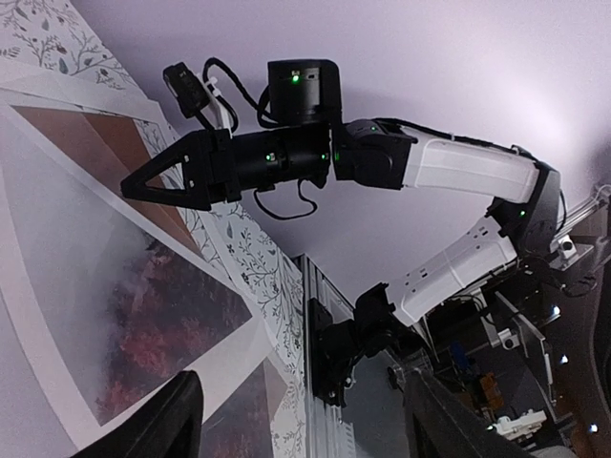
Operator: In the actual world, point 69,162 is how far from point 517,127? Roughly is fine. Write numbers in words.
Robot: seventy centimetres
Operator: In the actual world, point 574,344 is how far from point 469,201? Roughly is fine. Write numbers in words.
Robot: three hundred five centimetres
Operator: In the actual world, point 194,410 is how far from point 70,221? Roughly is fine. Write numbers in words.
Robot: twenty-two centimetres
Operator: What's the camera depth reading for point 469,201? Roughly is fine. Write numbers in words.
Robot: sixty-one centimetres
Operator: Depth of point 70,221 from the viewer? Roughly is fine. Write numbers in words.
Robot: twenty-three centimetres
